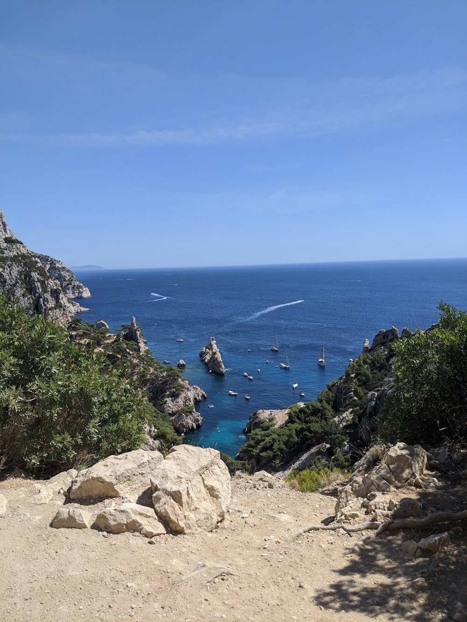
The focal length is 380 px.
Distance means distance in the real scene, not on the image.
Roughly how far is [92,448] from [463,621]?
9.35 meters

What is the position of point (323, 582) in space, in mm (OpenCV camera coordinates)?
(1449, 4358, 6016)

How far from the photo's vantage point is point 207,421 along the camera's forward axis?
55094 mm

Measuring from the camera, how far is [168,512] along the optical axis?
739 centimetres

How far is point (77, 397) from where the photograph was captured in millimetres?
10461

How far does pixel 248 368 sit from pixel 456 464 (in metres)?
67.8

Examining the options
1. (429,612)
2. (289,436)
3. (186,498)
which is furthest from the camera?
(289,436)

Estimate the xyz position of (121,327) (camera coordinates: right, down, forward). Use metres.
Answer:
(-23.18, 3.48, 77.75)

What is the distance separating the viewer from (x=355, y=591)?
571 centimetres

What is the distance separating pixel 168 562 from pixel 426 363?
26.9 ft

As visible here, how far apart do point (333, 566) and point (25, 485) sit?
742 centimetres

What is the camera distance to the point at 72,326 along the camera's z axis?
241 ft

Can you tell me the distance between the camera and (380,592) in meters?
5.61

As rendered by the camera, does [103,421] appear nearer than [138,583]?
No

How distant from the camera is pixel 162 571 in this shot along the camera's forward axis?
247 inches

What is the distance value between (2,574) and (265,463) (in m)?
31.0

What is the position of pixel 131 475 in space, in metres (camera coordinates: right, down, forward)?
(-2.38, 3.84, 8.75)

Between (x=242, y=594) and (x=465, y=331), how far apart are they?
7.76 meters

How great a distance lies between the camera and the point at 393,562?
6230mm

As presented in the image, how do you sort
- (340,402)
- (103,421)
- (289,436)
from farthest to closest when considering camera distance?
(340,402) > (289,436) > (103,421)

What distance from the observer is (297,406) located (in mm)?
45594

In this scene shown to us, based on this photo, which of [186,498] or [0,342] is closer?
[186,498]

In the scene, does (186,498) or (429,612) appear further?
(186,498)
